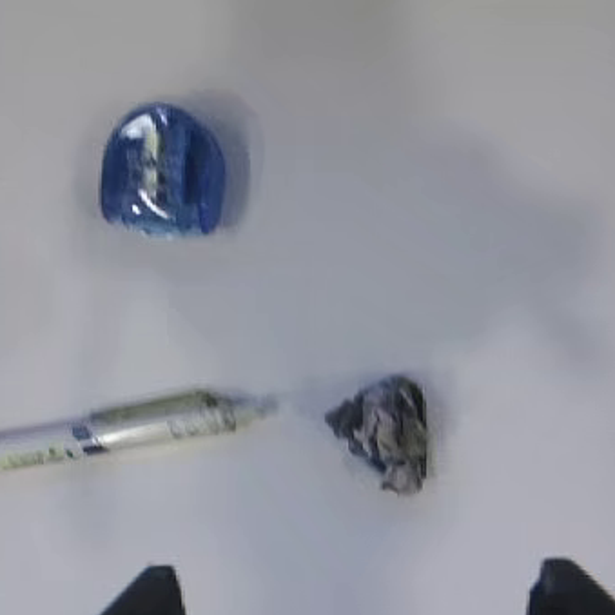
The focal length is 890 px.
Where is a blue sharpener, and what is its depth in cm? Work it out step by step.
Location: (160, 171)
Edges: (163, 104), (163, 234)
Apparent size = 234 - 104 = 130 px
Actual size ≈ 3.9 cm
Depth = focal length * actual size / apparent size = 890 * 3.9 / 130 = 26.7 cm
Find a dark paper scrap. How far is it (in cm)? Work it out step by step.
Location: (383, 429)
Edges: (358, 390), (427, 465)
Apparent size = sqrt((427 - 358)^2 + (465 - 390)^2) = 102 px
Actual size ≈ 3.2 cm
Depth = focal length * actual size / apparent size = 890 * 3.2 / 102 = 27.9 cm
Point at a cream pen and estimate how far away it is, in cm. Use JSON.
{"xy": [62, 441], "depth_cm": 29.2}
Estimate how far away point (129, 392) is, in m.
0.298
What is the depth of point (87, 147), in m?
0.297
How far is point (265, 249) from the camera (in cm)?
28.9
